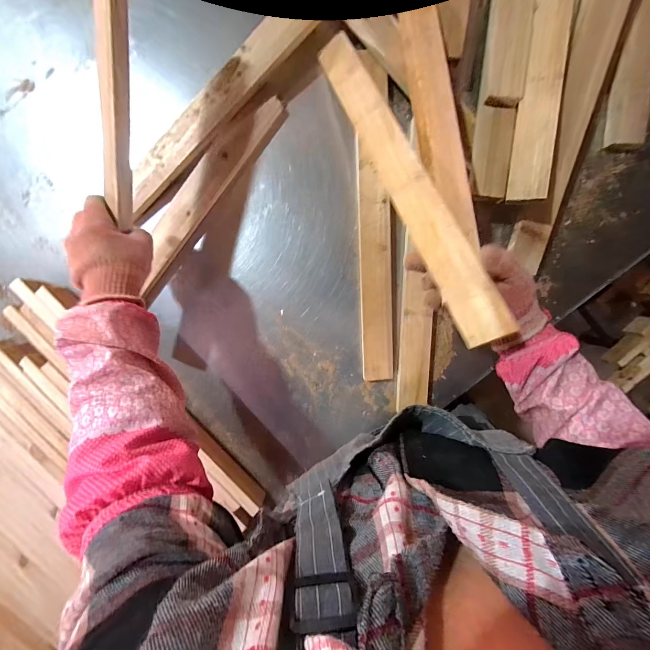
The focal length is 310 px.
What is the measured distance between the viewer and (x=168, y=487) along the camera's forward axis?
0.869ft

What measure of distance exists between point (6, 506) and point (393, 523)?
72.3 cm

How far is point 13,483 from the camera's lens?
21.25 inches

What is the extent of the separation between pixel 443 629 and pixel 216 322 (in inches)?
19.19

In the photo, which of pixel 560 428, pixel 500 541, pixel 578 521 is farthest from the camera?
pixel 560 428

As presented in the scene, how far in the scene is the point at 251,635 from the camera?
0.471 ft

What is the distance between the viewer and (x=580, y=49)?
0.45 meters

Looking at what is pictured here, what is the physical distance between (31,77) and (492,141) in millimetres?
724

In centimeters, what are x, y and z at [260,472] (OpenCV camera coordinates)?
(-11.6, 26.4, 55.2)

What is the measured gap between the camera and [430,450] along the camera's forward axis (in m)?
0.26

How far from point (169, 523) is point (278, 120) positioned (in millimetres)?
552

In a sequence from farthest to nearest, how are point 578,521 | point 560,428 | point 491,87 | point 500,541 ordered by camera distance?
point 491,87 → point 560,428 → point 578,521 → point 500,541

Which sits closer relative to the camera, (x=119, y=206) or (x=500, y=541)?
(x=500, y=541)

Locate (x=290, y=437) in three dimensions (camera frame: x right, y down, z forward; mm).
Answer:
(-61, 199, 545)

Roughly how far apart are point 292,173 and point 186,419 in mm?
412

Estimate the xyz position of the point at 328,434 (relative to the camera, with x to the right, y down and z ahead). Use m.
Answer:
(0.007, 0.193, 0.546)

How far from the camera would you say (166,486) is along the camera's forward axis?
0.869 ft

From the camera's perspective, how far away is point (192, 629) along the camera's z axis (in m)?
0.14

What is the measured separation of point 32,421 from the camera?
523 mm

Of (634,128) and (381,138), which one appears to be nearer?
(381,138)

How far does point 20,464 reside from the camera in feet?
1.76

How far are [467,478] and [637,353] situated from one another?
83.1cm

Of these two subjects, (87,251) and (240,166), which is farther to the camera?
(240,166)
